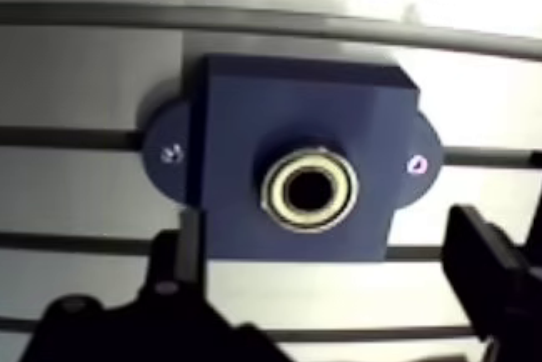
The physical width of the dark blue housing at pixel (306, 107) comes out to 8 cm.
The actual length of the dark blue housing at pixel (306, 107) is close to 12 cm.
